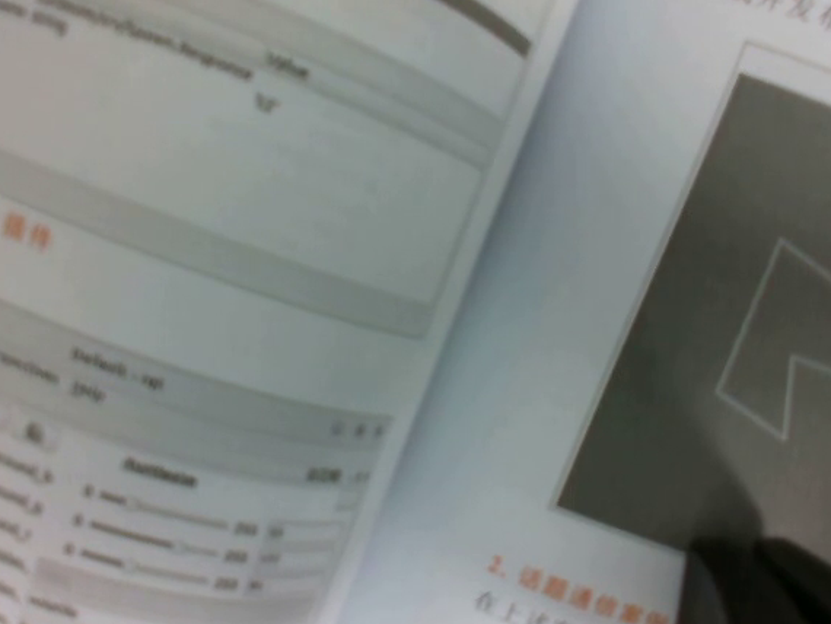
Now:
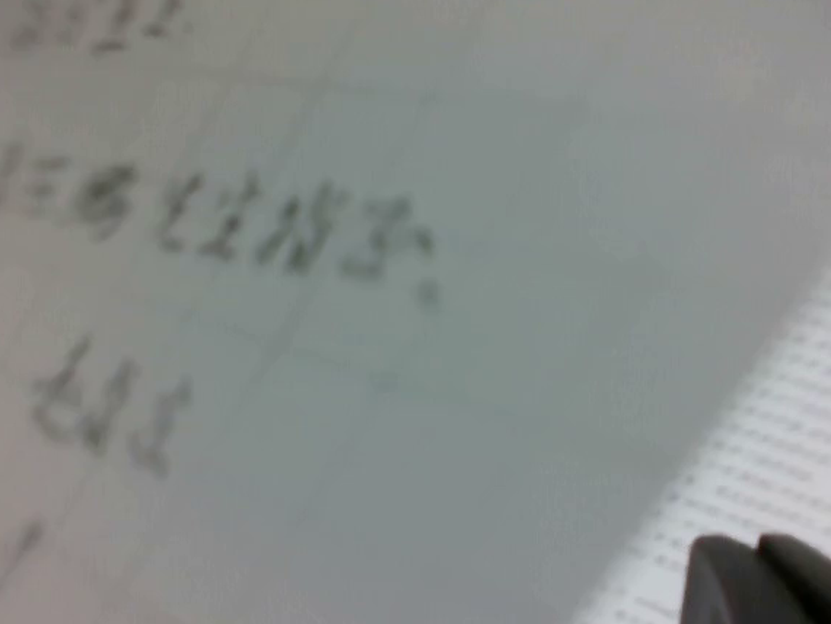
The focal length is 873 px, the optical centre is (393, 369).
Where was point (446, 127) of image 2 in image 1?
out of view
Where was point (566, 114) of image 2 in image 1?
out of view
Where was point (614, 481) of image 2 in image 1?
out of view
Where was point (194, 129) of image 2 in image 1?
out of view
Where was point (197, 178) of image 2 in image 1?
out of view
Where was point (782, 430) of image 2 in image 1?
out of view
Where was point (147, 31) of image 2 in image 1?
out of view
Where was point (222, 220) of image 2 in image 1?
out of view
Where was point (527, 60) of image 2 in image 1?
out of view
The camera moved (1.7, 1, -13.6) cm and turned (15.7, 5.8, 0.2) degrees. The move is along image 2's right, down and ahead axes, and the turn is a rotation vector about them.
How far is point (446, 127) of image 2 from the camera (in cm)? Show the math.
In image 1: out of view, so can't triangulate
Depth: about 27.0 cm
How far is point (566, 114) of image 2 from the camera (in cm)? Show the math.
In image 1: out of view, so can't triangulate
Depth: about 25.9 cm
